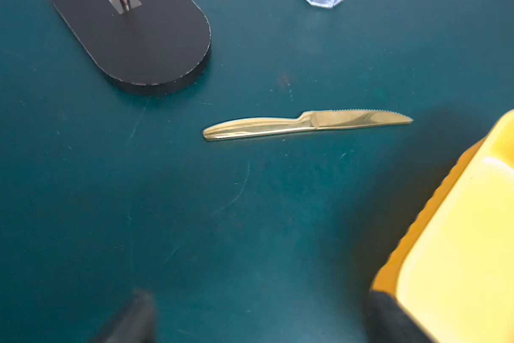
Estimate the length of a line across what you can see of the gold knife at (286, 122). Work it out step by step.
Physical size: about 20.7 cm
Endpoints: (203, 130), (399, 113)
Size in the image = sqrt((399 - 203)^2 + (130 - 113)^2) = 197 px
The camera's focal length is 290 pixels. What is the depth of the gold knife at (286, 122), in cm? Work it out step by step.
Distance = focal length * physical size / size in the image = 290 * 20.7 / 197 = 30.5 cm
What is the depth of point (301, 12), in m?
0.351
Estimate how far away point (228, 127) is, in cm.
27.4
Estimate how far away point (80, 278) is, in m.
0.211
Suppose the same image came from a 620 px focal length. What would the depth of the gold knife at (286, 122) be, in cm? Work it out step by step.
Distance = focal length * physical size / size in the image = 620 * 20.7 / 197 = 65.1 cm
